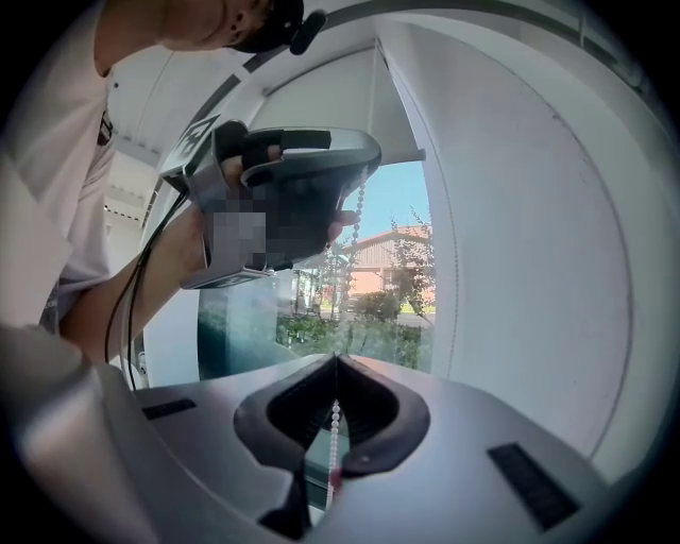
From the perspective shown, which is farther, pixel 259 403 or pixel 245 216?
pixel 245 216

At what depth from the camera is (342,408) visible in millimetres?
72

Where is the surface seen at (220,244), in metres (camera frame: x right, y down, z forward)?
(-0.098, -0.024, 0.113)

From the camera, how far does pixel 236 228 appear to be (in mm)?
114

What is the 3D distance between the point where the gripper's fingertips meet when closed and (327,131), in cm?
17.5

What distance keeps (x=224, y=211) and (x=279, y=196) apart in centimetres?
4.8

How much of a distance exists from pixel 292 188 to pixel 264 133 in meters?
0.06

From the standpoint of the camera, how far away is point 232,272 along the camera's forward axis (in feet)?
0.38

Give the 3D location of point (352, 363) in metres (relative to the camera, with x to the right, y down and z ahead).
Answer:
(0.006, 0.043, 0.072)

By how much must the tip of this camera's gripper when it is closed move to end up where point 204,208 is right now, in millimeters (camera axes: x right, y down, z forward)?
(-108, -109, 0)

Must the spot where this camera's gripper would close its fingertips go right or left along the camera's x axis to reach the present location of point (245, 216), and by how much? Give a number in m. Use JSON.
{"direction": "left", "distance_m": 0.069}

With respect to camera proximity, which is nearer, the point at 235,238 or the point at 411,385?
the point at 411,385

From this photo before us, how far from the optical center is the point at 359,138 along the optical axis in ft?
0.37

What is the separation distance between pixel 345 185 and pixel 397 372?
0.14m

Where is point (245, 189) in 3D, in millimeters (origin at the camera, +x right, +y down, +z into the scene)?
(-77, -70, 112)

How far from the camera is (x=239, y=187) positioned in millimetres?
110

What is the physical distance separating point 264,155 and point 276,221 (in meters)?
0.06

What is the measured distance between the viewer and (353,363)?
7.2 centimetres

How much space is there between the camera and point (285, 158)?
4.18 inches

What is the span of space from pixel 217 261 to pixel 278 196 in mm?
75

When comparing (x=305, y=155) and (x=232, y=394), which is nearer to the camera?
(x=232, y=394)

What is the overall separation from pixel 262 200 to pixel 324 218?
2.14 inches

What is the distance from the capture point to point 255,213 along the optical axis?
117mm

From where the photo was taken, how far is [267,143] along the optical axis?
0.11 meters
